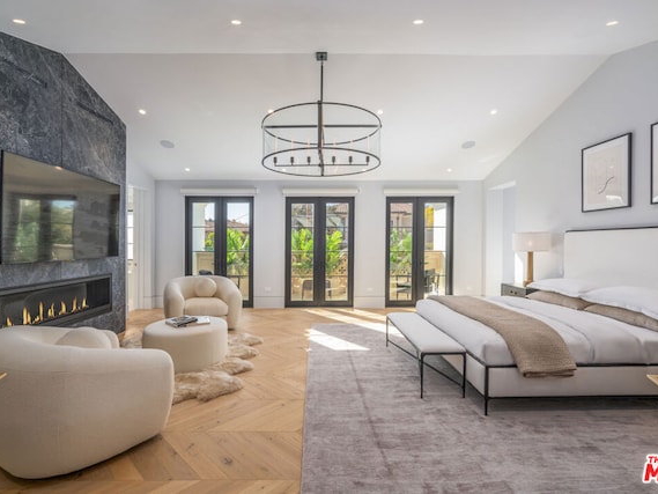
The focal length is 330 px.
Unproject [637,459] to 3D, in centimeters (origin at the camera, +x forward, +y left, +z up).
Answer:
(194, -181, -125)

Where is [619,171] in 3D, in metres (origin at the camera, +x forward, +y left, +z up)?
(3.57, -3.12, 0.81)

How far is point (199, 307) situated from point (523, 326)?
12.8 ft

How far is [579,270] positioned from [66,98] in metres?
6.30

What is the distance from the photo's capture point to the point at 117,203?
460 cm

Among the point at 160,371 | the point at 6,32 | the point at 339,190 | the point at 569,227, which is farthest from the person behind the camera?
the point at 339,190

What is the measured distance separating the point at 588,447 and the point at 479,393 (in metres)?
0.78

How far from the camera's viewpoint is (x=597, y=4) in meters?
2.54

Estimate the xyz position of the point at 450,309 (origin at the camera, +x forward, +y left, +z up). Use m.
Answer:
(3.56, -1.30, -0.67)

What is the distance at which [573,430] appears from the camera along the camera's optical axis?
222cm

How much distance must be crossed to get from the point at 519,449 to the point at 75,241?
15.1 feet

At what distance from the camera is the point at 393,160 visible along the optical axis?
18.9 ft

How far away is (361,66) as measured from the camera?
3.69 metres

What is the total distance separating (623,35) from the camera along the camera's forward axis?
3.10 metres

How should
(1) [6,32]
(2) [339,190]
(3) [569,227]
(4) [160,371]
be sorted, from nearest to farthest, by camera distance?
(4) [160,371] < (1) [6,32] < (3) [569,227] < (2) [339,190]

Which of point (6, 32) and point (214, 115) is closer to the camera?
point (6, 32)

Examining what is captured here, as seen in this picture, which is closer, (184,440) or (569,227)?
(184,440)

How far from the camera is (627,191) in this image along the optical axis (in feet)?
11.5

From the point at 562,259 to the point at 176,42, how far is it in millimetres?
5122

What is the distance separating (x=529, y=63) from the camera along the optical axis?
371 centimetres

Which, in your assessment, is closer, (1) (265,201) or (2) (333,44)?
(2) (333,44)

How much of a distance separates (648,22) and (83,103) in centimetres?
586

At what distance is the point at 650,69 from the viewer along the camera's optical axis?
323 cm
